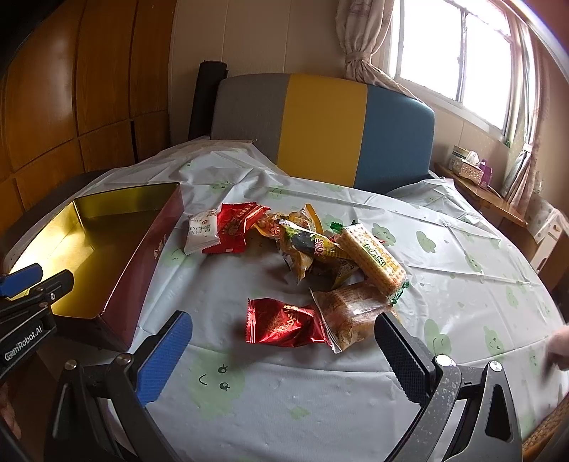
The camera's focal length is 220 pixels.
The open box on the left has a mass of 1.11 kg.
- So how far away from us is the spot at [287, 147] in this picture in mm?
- 945 mm
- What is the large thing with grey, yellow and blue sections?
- A padded headboard
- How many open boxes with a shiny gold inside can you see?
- There is one open box with a shiny gold inside.
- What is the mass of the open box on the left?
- 1.11 kg
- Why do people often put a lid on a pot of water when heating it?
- A lid keeps the heat in, so the water boils sooner.
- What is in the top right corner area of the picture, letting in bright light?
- It is a window with curtains beside it.
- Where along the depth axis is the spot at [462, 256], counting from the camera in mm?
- 332 mm
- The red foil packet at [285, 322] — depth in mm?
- 178 mm
